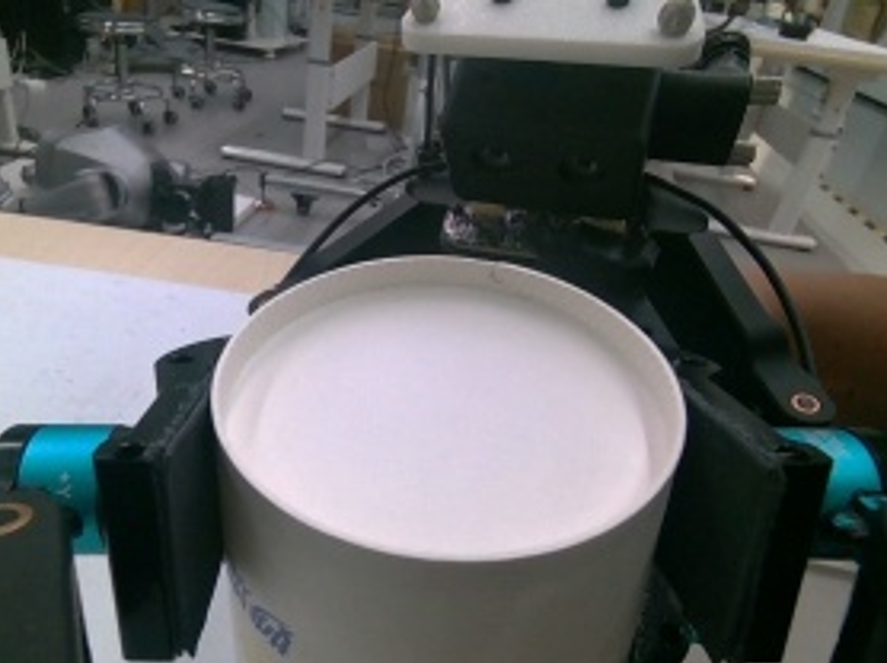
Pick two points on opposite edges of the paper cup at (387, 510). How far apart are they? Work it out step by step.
Real size ≈ 5.0 cm
Opposite edges: (224, 510), (658, 510)
Size in the image = 658 − 224 = 434 px
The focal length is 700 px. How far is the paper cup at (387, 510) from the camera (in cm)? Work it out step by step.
Depth = focal length × real size / size in the image = 700 × 5.0 / 434 = 8.1 cm
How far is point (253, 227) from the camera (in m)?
2.145
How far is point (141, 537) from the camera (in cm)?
7.7
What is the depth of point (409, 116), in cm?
322.7
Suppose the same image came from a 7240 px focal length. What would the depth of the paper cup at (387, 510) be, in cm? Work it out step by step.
Depth = focal length × real size / size in the image = 7240 × 5.0 / 434 = 83.4 cm
